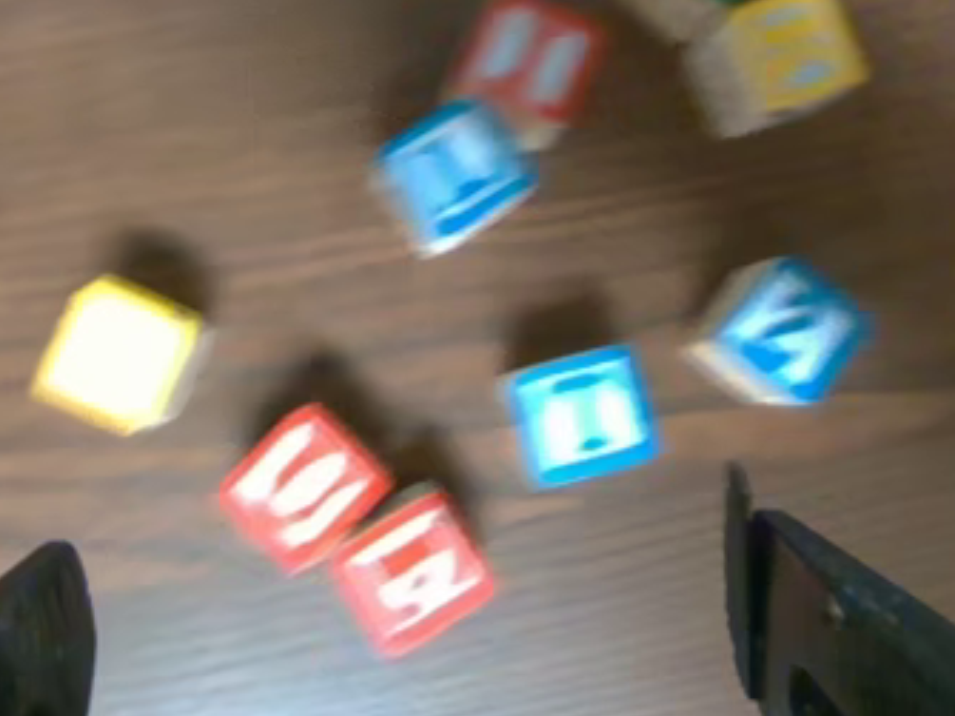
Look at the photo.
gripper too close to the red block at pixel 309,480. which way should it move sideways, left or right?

right

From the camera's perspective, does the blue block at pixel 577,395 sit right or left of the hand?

right

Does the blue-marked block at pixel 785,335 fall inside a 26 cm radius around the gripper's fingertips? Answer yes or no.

Yes

